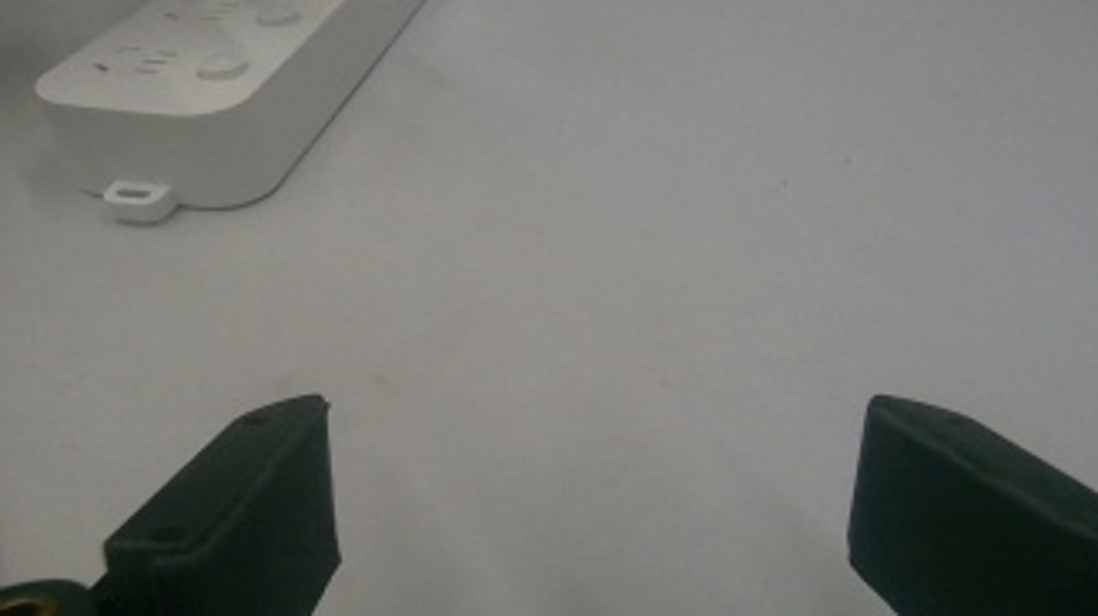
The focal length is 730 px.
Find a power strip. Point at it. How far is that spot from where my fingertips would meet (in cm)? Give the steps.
Where the fingertips would meet: pixel (568, 433), depth ≈ 11.2 cm
Power strip: pixel (199, 98), depth ≈ 21.0 cm
Ahead = object depth - fingertip depth = 21.0 - 11.2 = 9.8 cm
Right of the fingertips ≈ -9.9 cm
Down from the fingertips ≈ -9.1 cm
Distance = sqrt(ahead^2 + right^2 + down^2) = sqrt(9.8^2 + (-9.9)^2 + (-9.1)^2) = 16.6 cm
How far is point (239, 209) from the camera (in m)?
0.226
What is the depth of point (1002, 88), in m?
0.287
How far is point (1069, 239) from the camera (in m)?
0.219
